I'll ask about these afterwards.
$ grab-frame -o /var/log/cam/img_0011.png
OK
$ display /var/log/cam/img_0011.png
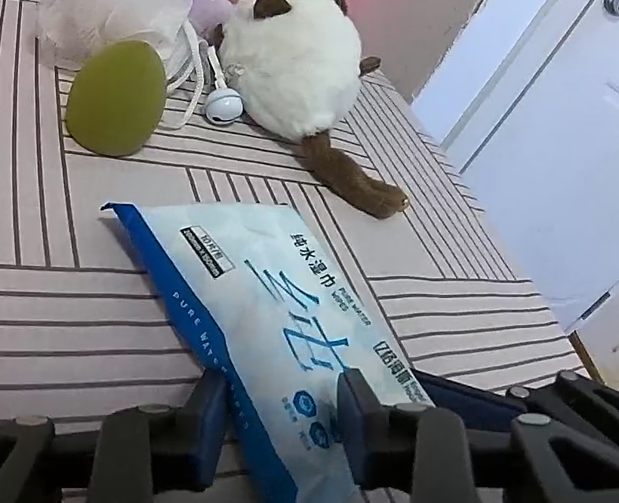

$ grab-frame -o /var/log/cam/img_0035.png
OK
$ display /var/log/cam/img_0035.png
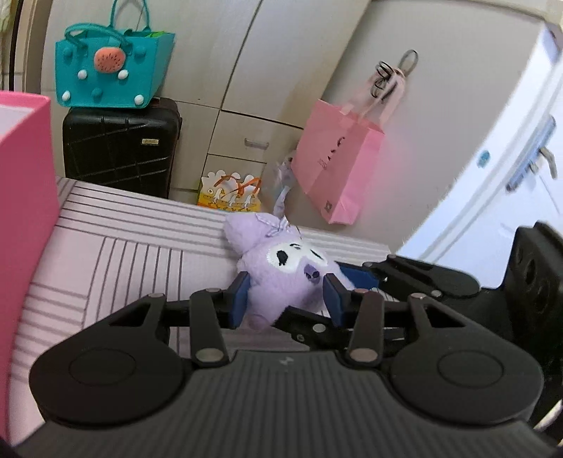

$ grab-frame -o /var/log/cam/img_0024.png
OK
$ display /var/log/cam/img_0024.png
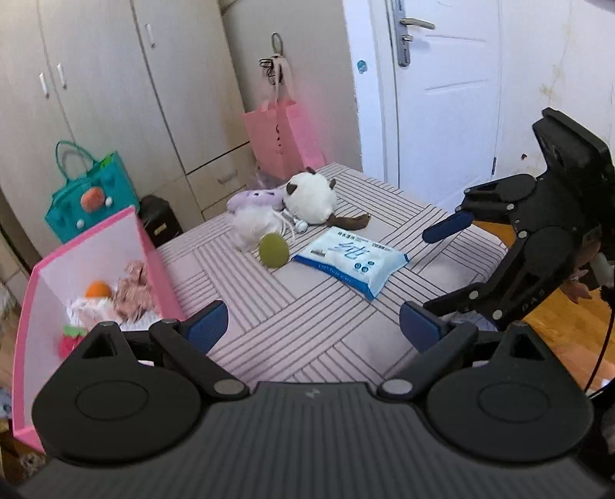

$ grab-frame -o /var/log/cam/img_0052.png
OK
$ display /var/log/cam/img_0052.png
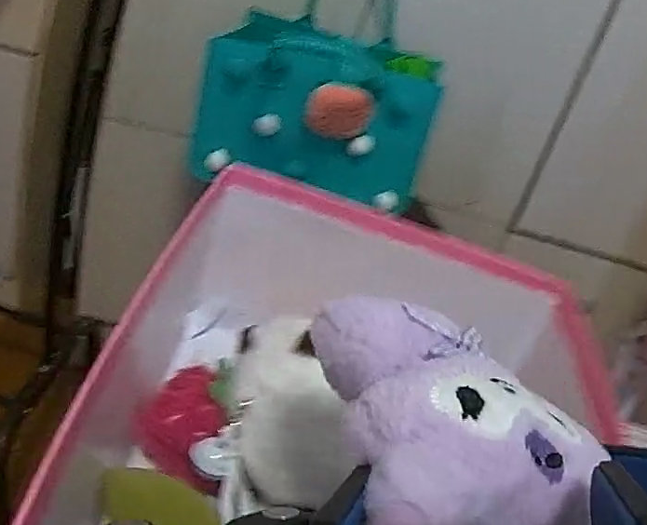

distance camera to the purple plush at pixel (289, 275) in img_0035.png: 15.2 cm
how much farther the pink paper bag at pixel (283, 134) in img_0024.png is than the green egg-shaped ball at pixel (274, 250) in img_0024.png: 52.9 cm
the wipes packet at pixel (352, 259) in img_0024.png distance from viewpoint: 33.1 cm
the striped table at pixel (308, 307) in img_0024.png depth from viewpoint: 32.0 cm
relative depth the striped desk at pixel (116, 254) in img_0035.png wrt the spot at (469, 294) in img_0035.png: 3.5 cm
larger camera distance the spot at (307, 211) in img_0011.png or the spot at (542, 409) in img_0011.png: the spot at (307, 211) in img_0011.png
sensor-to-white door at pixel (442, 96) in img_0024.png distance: 82.5 cm
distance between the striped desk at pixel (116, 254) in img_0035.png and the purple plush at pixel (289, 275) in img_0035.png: 14.2 cm
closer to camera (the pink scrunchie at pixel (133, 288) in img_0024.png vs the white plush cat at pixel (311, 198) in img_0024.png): the pink scrunchie
